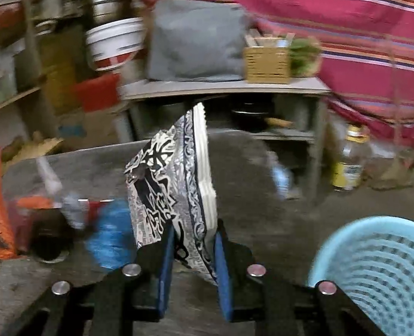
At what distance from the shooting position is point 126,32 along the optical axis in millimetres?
906

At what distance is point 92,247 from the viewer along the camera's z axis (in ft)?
0.850

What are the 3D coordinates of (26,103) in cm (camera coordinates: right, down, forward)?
(-83.8, -30.4, 83.0)

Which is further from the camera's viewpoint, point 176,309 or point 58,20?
point 58,20

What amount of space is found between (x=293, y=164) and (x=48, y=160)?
3.231ft

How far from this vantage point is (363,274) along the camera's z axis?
12.01 inches

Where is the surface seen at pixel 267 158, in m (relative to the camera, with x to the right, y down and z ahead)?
(0.125, -0.019, 0.476)

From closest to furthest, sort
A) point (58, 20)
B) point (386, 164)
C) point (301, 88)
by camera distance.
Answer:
point (301, 88)
point (58, 20)
point (386, 164)

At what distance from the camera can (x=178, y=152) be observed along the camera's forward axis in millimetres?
118

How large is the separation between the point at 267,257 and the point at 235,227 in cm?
6.4

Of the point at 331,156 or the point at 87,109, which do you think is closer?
the point at 87,109

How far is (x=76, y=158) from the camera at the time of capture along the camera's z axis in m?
0.531

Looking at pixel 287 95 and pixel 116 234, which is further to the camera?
pixel 287 95

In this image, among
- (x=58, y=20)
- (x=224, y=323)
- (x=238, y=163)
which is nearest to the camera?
(x=224, y=323)

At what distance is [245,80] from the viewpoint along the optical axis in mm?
830

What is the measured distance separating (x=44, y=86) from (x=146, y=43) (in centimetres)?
53.1

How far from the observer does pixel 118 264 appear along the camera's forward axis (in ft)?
0.787

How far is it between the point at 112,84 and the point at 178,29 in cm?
34.8

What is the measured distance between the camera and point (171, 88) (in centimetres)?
86.8

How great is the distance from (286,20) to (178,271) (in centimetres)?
111.3

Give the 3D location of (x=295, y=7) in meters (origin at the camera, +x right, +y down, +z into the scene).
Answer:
(0.426, -0.736, 0.848)

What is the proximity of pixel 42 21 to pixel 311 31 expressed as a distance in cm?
126.9

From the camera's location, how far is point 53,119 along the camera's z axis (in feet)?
2.796
